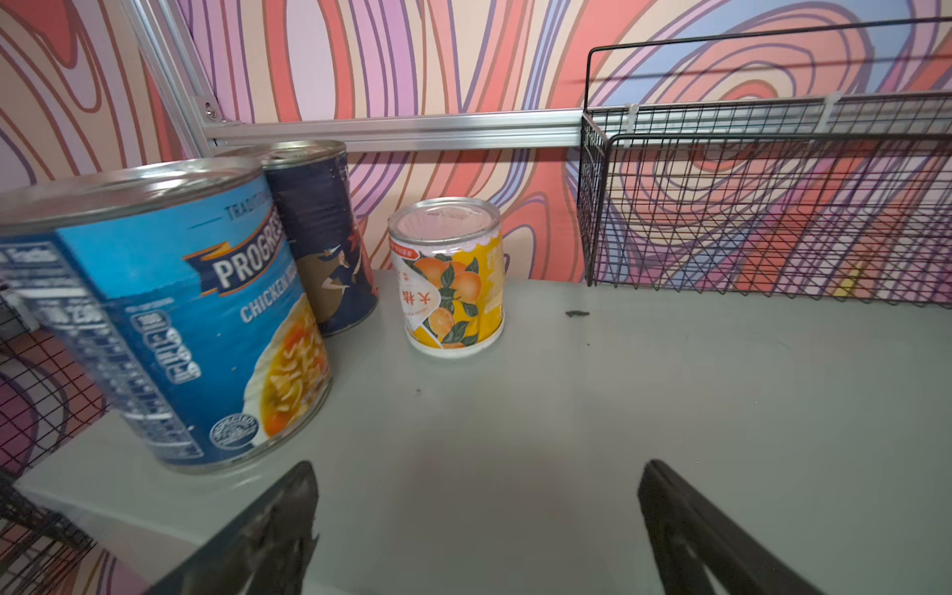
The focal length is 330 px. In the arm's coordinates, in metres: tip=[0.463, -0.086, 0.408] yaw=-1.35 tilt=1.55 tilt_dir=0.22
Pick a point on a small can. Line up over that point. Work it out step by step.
Small can: at (444, 232)
Where the gripper would land: (479, 571)
Gap right in the picture ≈ -0.015 m
Gap up in the picture ≈ 0.111 m
Picture right, in the arm's axes = (cos(yaw), sin(yaw)) = (cos(-1.35), sin(-1.35)) = (0.219, -0.976)
Picture up, in the arm's axes = (-sin(yaw), cos(yaw)) = (0.976, 0.219)
Move = gap right × picture right + gap up × picture up = -0.015 × (0.219, -0.976) + 0.111 × (0.976, 0.219) = (0.105, 0.039) m
Goal = tip + move = (0.463, -0.086) + (0.105, 0.039) = (0.568, -0.047) m
Length of the move = √(0.105² + 0.039²) = 0.112 m
Lined up before the move (within 0.02 m)? 0.112 ≥ 0.02, so no
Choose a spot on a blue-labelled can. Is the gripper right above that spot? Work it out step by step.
Blue-labelled can: at (147, 261)
Where the gripper would land: (479, 571)
Gap right in the picture ≈ -0.105 m
Gap up in the picture ≈ 0.041 m
Picture right, in the arm's axes = (cos(yaw), sin(yaw)) = (cos(-1.35), sin(-1.35)) = (0.219, -0.976)
Picture up, in the arm's axes = (-sin(yaw), cos(yaw)) = (0.976, 0.219)
Move = gap right × picture right + gap up × picture up = -0.105 × (0.219, -0.976) + 0.041 × (0.976, 0.219) = (0.017, 0.111) m
Goal = tip + move = (0.463, -0.086) + (0.017, 0.111) = (0.480, 0.025) m
Length of the move = √(0.017² + 0.111²) = 0.112 m
Lined up (within 0.02 m)? 0.112 ≥ 0.02, so no
